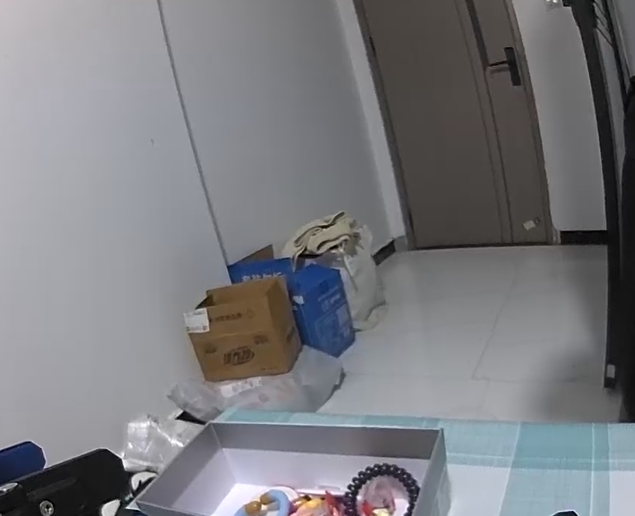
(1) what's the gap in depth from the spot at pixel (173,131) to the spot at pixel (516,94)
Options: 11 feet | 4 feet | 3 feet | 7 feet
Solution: 3 feet
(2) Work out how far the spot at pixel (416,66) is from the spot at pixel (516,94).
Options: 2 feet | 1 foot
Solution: 2 feet
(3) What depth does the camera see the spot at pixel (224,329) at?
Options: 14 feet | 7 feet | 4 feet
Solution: 4 feet
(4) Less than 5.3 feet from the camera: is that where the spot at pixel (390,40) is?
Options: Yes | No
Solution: No
